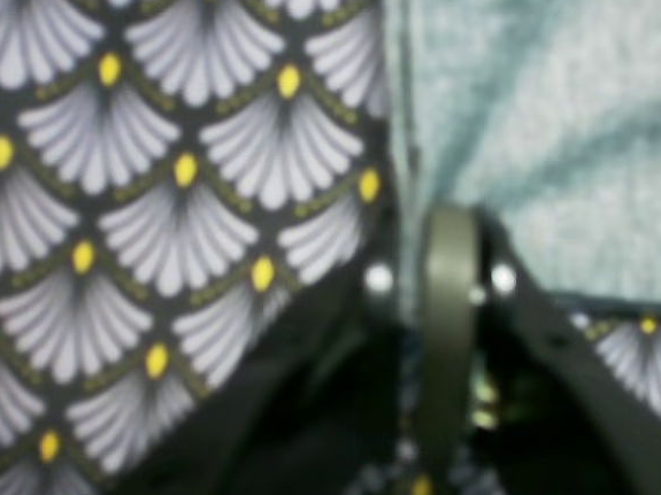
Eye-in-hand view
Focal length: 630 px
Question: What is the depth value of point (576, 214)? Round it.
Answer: Roughly 11 cm from the viewpoint.

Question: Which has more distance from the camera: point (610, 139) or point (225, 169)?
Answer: Point (225, 169) is the more distant one.

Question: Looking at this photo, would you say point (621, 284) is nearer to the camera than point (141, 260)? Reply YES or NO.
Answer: YES

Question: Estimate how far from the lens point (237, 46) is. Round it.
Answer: The camera is 14 cm from point (237, 46).

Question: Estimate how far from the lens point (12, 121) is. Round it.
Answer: 14 cm from the camera.

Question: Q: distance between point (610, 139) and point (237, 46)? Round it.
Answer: Roughly 8 cm in a straight line.

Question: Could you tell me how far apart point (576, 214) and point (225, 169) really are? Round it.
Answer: ~7 cm

